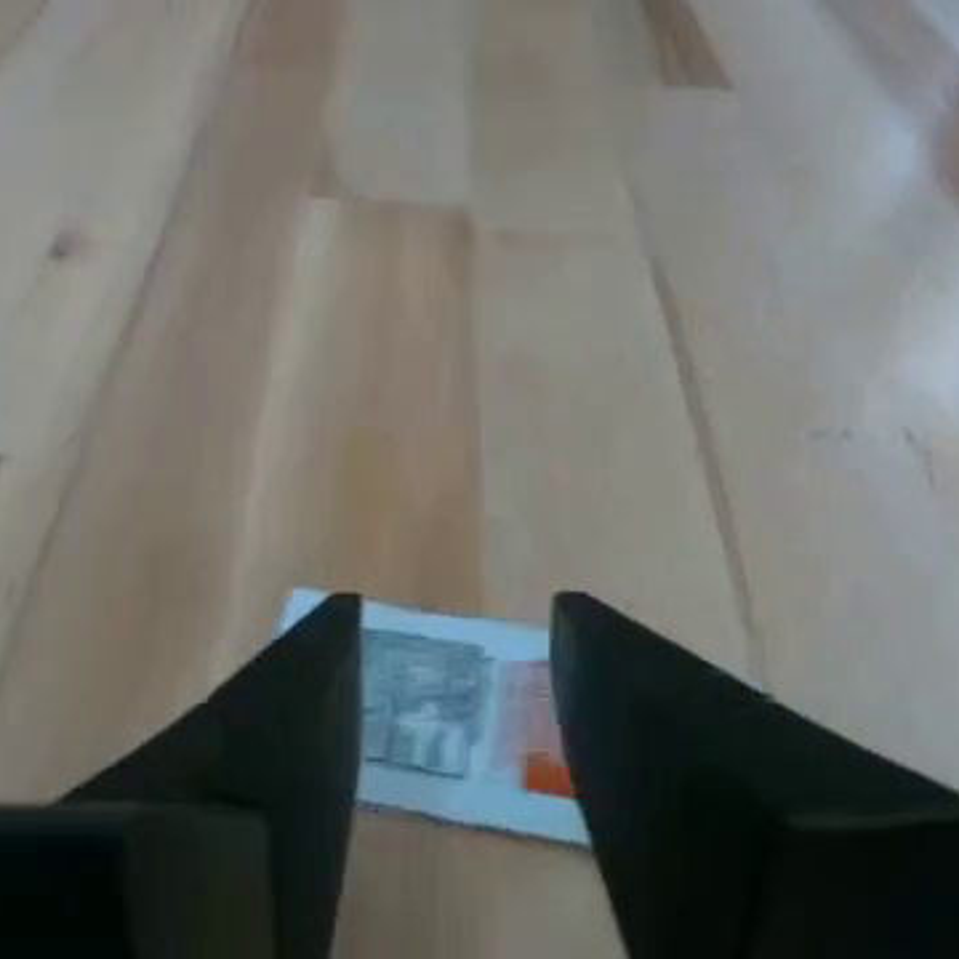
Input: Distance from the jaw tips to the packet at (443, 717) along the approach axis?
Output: 1.6 centimeters.
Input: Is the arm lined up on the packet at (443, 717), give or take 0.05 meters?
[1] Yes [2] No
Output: [1]
